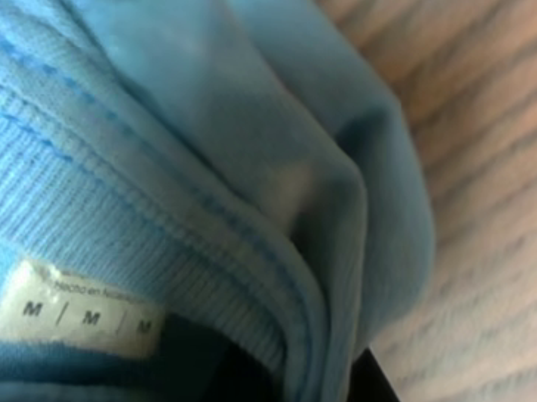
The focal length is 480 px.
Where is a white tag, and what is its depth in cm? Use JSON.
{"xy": [62, 308], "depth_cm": 8.4}
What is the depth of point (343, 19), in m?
0.089
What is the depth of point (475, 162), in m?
0.092
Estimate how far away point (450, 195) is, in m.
0.093
